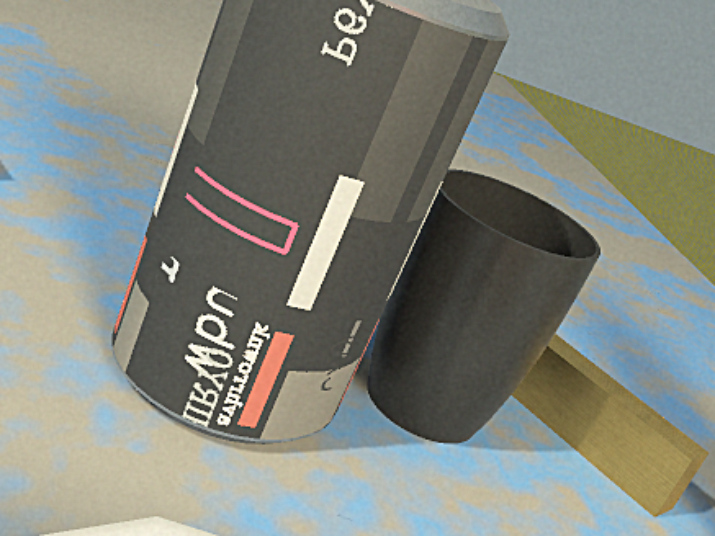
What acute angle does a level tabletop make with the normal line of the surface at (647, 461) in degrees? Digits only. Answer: 0
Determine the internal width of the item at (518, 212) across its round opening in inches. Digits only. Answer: 1.9
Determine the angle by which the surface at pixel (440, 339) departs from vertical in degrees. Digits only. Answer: 5
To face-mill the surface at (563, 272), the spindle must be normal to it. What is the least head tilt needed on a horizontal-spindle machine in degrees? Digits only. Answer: 0
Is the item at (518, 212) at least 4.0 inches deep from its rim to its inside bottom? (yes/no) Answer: no
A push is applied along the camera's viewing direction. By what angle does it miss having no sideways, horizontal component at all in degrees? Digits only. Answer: 67
